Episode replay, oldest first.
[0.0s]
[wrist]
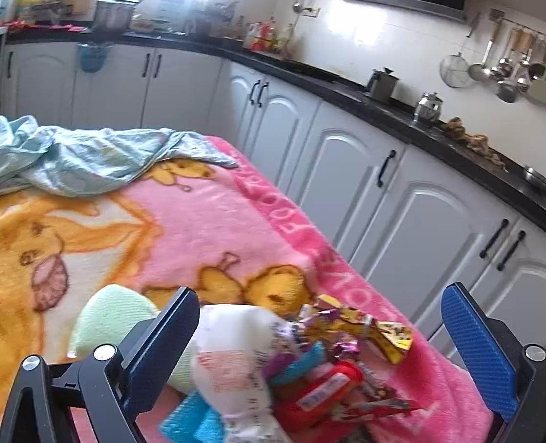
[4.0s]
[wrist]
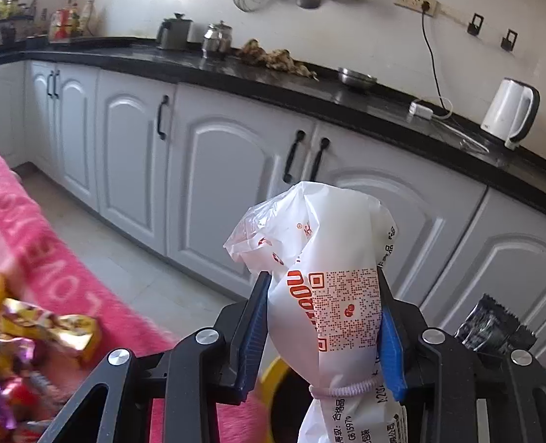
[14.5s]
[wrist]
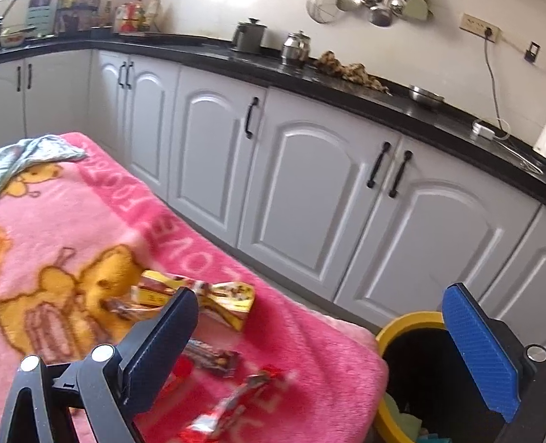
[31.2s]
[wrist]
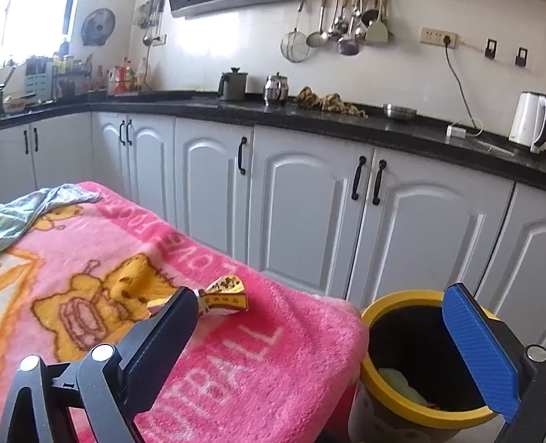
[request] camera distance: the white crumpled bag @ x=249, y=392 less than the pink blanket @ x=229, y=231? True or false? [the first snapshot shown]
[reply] True.
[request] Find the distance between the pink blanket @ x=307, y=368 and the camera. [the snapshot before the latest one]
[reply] 261 mm.
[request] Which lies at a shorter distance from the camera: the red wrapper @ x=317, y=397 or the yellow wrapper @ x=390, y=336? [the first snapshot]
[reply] The red wrapper.
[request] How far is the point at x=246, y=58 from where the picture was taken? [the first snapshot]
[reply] 1359 mm.
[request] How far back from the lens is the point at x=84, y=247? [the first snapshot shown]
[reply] 313 mm.
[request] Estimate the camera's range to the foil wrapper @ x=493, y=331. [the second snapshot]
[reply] 149 mm.
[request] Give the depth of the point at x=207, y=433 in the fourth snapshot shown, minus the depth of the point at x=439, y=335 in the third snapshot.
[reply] -212 mm.
